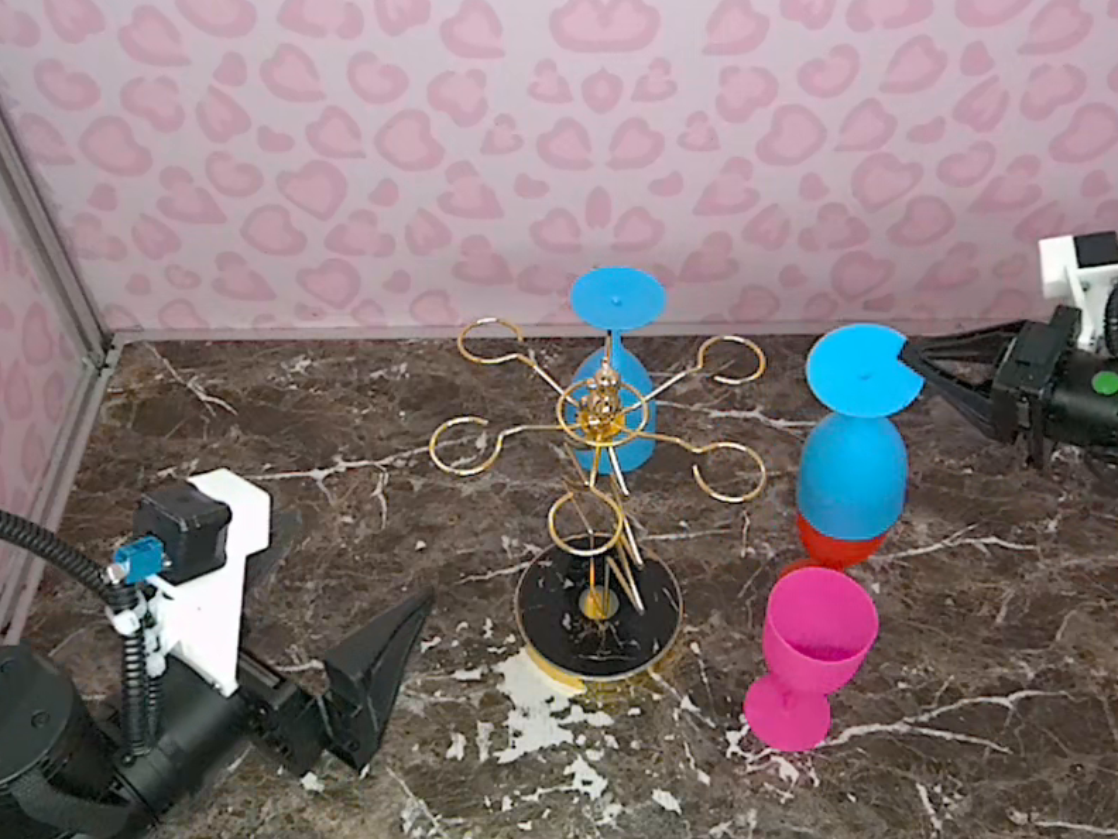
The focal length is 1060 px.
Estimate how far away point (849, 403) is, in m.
0.693
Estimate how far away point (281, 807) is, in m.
0.886
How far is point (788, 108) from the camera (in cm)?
105.0
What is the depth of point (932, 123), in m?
1.066
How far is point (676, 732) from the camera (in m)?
0.920
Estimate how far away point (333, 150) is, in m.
1.085
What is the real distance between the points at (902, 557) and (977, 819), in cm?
25.4
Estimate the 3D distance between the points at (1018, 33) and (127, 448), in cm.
98.5
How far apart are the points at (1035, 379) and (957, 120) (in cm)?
55.8
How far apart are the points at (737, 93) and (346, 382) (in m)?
0.518
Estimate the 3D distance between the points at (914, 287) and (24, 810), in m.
1.088
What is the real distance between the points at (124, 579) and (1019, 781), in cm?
78.3
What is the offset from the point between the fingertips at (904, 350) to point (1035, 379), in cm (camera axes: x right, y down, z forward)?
4.2, 2.3, -9.7
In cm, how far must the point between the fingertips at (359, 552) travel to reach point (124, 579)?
15.4
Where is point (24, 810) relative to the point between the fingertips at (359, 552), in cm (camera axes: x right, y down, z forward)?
-8.7, 6.9, -17.5
